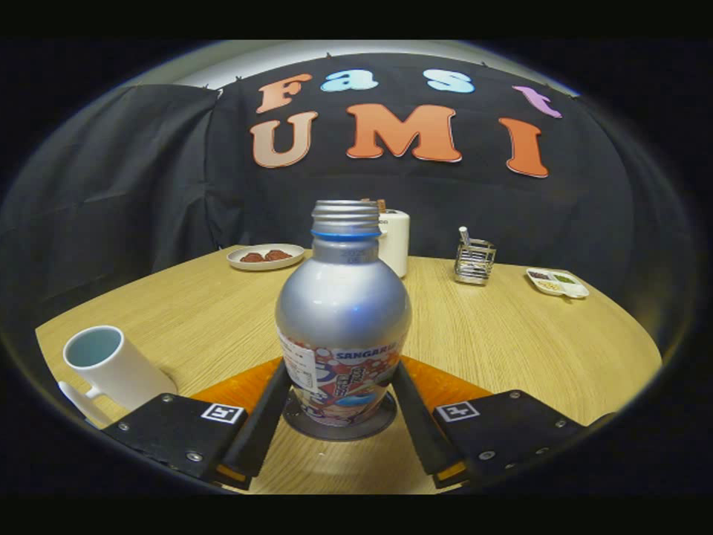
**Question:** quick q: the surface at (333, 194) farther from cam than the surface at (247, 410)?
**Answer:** Yes.

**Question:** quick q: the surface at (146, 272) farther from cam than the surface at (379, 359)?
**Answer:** Yes.

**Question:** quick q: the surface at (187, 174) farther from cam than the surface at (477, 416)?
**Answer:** Yes.

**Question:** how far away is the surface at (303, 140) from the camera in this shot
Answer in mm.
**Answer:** About 756 mm.

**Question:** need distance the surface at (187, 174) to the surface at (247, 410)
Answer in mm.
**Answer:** About 1058 mm.

